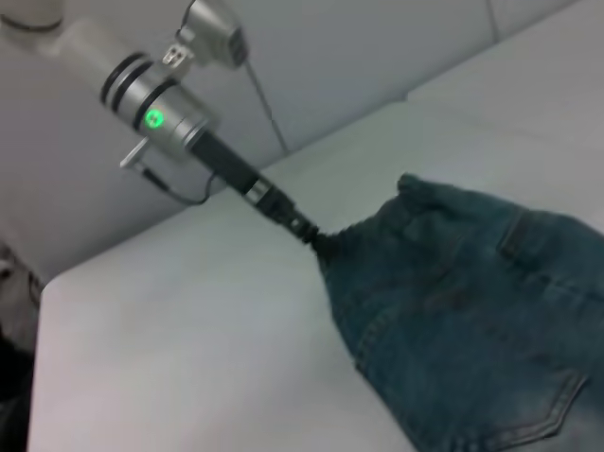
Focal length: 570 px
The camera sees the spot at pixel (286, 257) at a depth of sixty-two centimetres.
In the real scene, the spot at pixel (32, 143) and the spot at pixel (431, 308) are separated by fifty-eight centimetres, point to point.
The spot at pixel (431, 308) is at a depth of forty-three centimetres.
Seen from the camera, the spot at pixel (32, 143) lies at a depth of seventy-six centimetres.
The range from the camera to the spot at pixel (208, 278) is sixty-five centimetres.
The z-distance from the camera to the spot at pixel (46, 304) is seventy-six centimetres.
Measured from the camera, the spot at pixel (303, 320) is fifty-one centimetres away.
